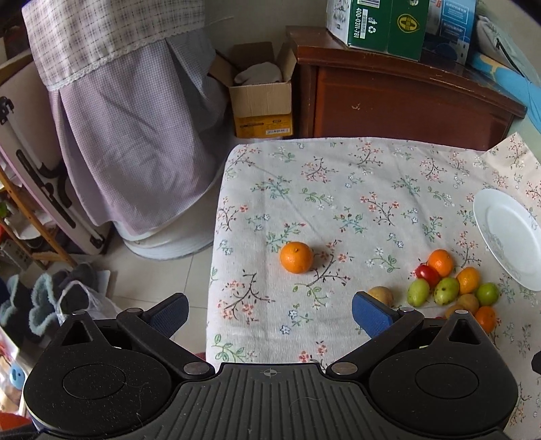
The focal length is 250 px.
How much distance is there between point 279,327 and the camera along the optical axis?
225mm

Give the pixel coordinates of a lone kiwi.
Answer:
[380, 295]

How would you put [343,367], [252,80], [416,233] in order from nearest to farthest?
1. [343,367]
2. [416,233]
3. [252,80]

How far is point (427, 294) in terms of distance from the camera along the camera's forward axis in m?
0.224

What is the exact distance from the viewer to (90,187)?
1.467 feet

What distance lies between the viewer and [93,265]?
25.62 inches

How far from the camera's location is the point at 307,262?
0.249 m

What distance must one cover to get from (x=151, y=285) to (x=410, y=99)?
0.718 meters

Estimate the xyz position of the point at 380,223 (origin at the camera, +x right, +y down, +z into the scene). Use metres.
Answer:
(0.138, -0.013, 0.300)

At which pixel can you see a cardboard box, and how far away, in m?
(260, 98), 0.462 m

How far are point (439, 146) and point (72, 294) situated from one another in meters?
0.804

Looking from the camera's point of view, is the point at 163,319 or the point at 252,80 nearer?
the point at 163,319

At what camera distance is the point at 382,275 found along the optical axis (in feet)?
0.841

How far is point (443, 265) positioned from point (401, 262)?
51 millimetres

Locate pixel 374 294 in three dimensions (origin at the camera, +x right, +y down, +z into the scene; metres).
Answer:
(0.097, 0.057, 0.221)

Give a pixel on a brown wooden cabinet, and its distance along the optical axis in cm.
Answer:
(389, 95), 32.7 cm

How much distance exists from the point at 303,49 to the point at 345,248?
0.271 m

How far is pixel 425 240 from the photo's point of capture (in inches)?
10.93

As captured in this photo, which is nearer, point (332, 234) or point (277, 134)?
point (332, 234)

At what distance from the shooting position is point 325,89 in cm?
33.2
